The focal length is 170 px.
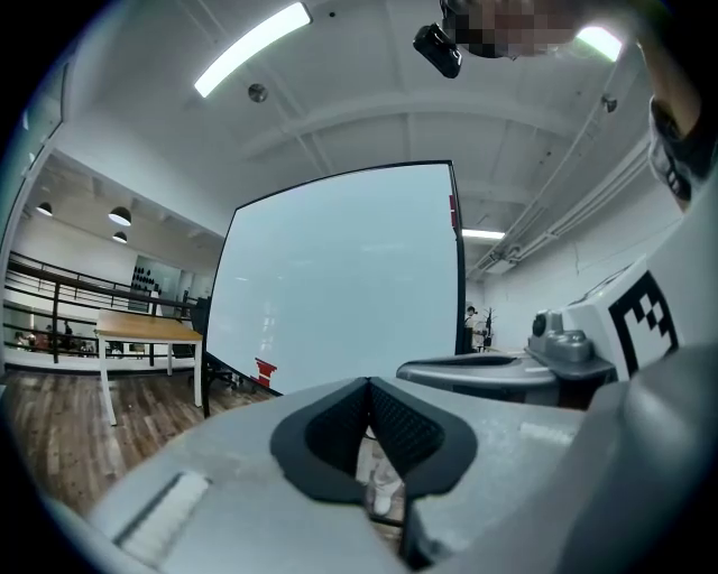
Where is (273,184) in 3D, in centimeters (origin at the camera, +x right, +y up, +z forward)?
(-167.3, 198.1, 270.7)

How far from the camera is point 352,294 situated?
20.48 inches

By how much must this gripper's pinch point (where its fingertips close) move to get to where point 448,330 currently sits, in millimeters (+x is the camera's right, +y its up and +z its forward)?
(220, -56, 300)

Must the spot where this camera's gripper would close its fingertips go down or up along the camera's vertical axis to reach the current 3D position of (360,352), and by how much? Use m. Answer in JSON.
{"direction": "down", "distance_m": 0.136}

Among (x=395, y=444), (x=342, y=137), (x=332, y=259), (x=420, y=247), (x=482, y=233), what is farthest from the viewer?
(x=482, y=233)

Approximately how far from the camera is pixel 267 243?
709mm

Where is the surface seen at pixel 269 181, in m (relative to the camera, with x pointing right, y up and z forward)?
(-1.693, 1.994, 2.602)

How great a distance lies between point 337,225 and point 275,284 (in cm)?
33.9

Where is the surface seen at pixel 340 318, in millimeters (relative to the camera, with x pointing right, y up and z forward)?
(-65, -95, 520)

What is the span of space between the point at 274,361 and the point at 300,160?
2997 millimetres

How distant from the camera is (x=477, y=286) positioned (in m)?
4.86

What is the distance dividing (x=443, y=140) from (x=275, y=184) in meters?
2.96

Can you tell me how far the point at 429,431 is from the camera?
5.1 centimetres

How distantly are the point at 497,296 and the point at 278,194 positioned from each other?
6051 millimetres

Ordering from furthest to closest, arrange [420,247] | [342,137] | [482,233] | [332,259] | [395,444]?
[482,233]
[342,137]
[332,259]
[420,247]
[395,444]

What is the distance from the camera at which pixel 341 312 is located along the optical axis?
1.715 feet

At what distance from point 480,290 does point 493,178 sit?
11.751 feet

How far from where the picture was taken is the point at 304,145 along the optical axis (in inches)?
80.06

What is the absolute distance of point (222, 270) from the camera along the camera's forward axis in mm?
824

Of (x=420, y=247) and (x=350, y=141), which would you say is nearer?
(x=420, y=247)

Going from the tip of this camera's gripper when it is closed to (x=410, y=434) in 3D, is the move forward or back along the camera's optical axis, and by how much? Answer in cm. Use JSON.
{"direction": "back", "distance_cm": 4.9}

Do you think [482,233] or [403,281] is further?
[482,233]

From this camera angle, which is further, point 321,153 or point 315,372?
point 321,153

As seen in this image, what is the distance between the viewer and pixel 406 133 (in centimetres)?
187.1

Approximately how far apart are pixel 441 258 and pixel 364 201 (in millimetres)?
339

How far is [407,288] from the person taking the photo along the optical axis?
1.534ft

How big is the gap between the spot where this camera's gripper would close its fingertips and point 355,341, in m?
0.40
